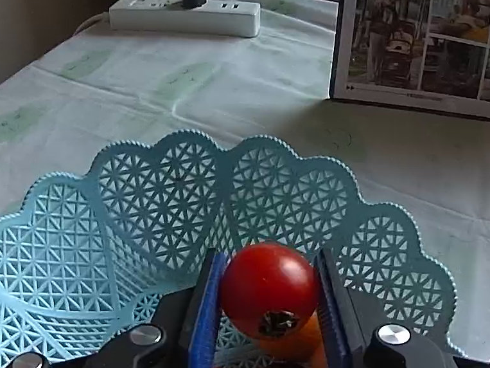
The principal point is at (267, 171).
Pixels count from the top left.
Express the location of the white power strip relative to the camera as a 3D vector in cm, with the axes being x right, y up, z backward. (-3.9, 16.3, -43.0)
